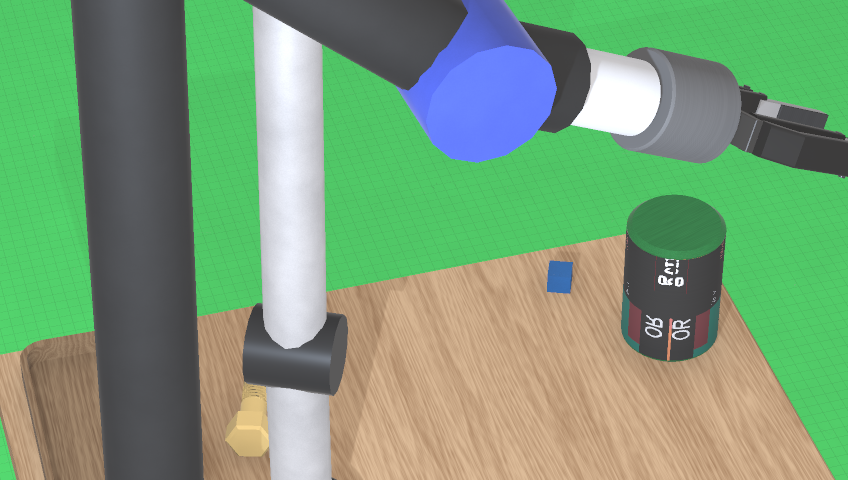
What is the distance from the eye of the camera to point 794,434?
2066mm

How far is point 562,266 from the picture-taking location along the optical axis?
2188 millimetres

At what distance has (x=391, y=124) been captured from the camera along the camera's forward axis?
11.679 feet

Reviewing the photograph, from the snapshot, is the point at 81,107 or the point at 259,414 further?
the point at 259,414

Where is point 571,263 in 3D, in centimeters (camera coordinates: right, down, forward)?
(11.5, 1.8, 219.0)

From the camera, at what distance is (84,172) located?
1566mm

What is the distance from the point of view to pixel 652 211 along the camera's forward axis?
2092 millimetres

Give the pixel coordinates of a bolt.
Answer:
(250, 424)

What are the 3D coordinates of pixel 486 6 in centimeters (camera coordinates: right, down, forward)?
(3.5, -13.0, 156.5)

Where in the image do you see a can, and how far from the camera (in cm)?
[672, 277], 206.8 cm

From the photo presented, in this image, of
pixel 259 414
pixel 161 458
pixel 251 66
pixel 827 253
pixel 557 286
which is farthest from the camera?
pixel 251 66

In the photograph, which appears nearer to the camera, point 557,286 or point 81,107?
point 81,107

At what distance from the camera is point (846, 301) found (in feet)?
10.811

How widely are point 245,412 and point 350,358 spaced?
12.2 centimetres

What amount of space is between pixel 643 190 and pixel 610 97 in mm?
1840

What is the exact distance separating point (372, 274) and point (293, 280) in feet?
5.005

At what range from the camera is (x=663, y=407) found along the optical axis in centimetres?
208.9

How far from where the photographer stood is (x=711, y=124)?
166.2 centimetres

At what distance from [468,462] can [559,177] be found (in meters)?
1.457
